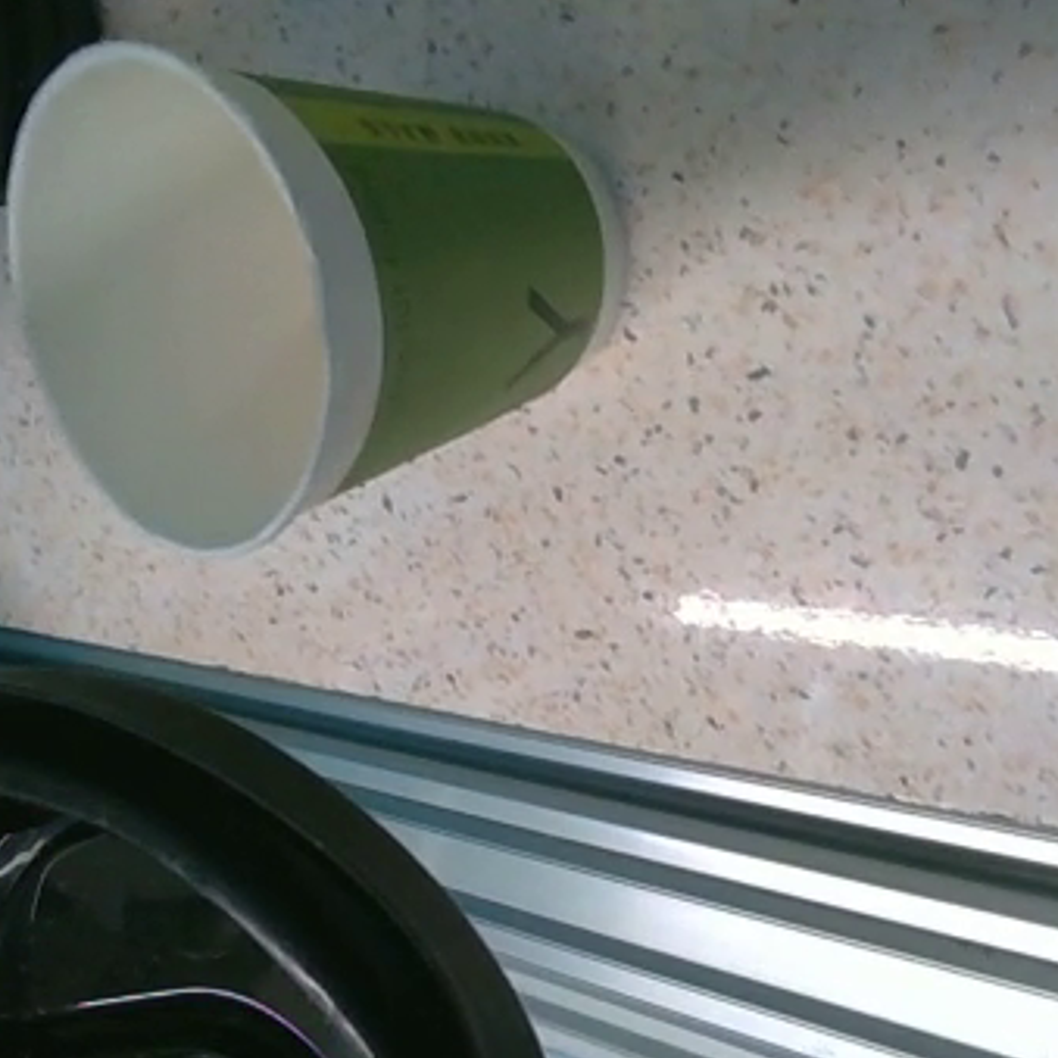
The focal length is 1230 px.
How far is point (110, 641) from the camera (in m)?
0.475
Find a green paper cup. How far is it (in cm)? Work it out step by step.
Position in the image: (207, 251)
Edge pixels: (15, 269), (567, 373)
Apparent size = sqrt((567 - 15)^2 + (373 - 269)^2) = 562 px
Real size ≈ 11.5 cm
Distance = focal length * real size / apparent size = 1230 * 11.5 / 562 = 25.2 cm
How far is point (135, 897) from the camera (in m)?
0.107
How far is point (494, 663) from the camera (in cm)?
35.0
